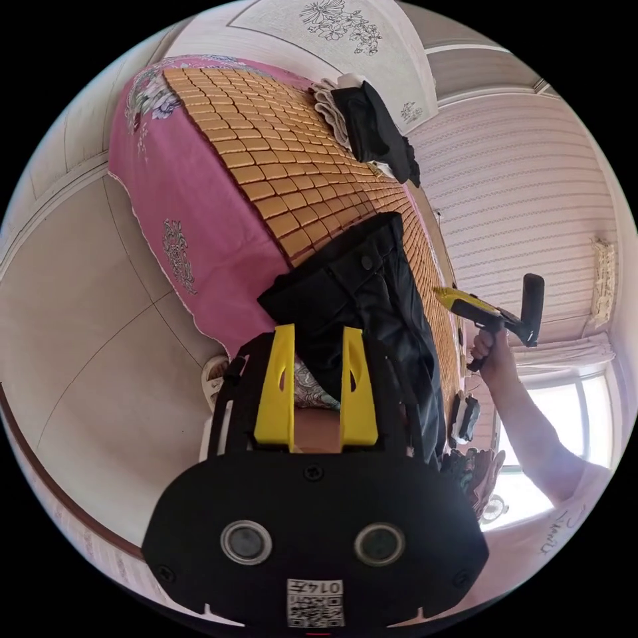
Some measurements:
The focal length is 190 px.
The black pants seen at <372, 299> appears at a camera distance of 25.0 cm.
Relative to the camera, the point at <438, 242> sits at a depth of 127.7 cm.
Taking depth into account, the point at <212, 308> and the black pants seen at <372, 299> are 24.1 cm apart.
